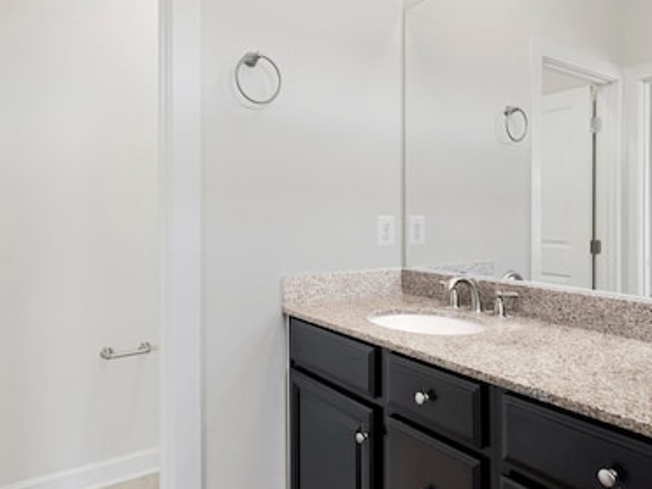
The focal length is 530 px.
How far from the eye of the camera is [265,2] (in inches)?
69.2

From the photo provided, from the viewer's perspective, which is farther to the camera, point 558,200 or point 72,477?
point 72,477

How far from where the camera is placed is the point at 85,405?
2.46 meters

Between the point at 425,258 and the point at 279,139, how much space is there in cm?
75

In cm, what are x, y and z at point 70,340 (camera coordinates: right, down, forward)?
(-109, 41, 240)

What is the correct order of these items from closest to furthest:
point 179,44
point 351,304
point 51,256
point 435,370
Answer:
point 435,370, point 179,44, point 351,304, point 51,256

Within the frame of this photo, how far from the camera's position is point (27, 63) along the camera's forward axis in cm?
220

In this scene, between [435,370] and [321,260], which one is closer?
[435,370]

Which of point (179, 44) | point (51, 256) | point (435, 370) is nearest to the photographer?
point (435, 370)

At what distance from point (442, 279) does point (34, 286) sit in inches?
65.8

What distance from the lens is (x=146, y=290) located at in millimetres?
2558

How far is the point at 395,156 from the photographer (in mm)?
2080

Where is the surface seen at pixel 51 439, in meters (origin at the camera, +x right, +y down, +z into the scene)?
(-1.14, 0.81, 2.38)

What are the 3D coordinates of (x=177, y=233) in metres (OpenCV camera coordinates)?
(-0.44, -0.04, 1.64)

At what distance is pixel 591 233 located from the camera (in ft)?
5.10

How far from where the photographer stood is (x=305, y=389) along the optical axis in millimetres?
1782

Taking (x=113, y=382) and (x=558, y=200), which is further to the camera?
(x=113, y=382)

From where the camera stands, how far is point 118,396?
254 centimetres

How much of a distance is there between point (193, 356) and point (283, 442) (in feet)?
1.57

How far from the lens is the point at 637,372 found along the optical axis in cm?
108

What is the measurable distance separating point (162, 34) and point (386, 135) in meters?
0.88

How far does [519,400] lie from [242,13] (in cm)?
142

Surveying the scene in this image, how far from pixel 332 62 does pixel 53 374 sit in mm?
1745
